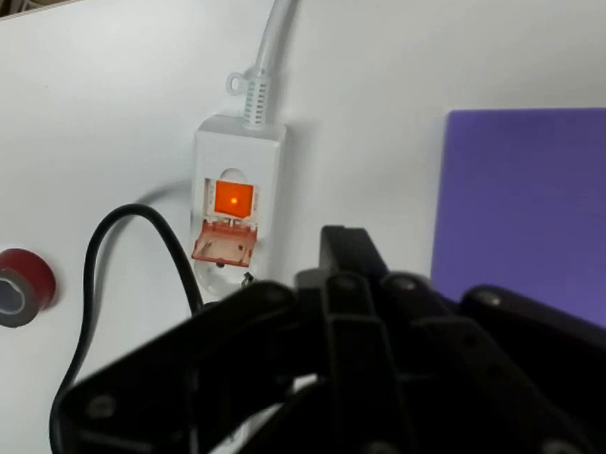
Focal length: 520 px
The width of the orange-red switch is 22 mm.
